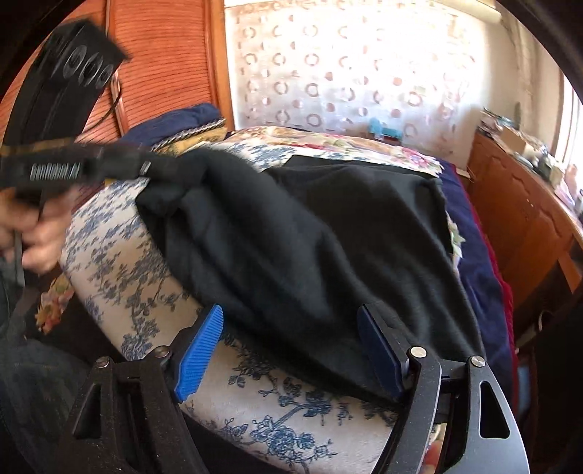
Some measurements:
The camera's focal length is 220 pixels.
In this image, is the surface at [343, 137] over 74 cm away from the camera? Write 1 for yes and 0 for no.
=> 1
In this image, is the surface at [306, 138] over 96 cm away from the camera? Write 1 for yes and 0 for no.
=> 1
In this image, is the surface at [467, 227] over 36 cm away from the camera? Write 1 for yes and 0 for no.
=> 1
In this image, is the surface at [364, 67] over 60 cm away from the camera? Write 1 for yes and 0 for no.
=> 1
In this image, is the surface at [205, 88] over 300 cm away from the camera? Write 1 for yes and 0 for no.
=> 0
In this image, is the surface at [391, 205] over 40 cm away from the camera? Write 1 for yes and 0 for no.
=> 0
